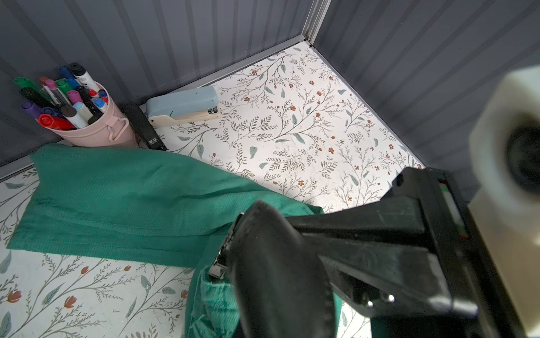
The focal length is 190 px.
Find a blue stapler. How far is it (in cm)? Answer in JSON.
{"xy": [182, 106], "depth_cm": 39.5}
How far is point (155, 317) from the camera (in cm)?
30.8
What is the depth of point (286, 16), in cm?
55.6
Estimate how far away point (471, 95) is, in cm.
45.3
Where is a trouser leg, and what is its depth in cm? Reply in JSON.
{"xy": [117, 199], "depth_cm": 34.1}
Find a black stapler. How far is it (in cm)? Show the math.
Location: (146, 128)
Opposite edges: (126, 103), (156, 149)
Size in pixels = √((156 - 126)² + (149 - 103)²) = 55 px
Physical size ≈ 10.3 cm
Depth = focal length × physical size / size in pixels = 190 × 10.3 / 55 = 35.6 cm
